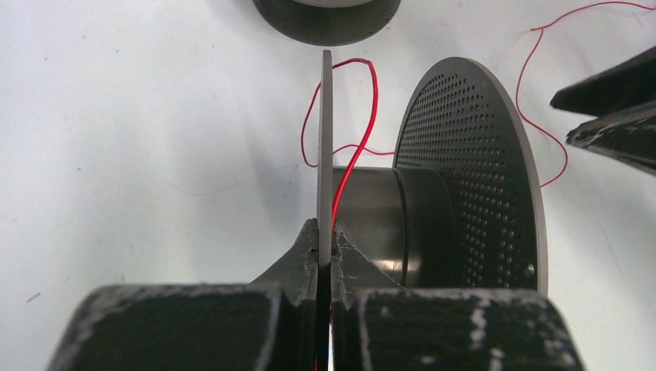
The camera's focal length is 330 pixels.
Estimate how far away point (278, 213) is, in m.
0.349
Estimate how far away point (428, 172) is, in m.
0.171
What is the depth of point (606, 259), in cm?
35.6
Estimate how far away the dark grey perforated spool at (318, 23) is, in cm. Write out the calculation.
Physical size ≈ 14.4 cm
Opposite edges: (269, 23), (386, 23)
Apparent size = 386 − 269 = 117 px
Distance = focal length × physical size ÷ apparent size = 330 × 14.4 ÷ 117 = 40.6 cm
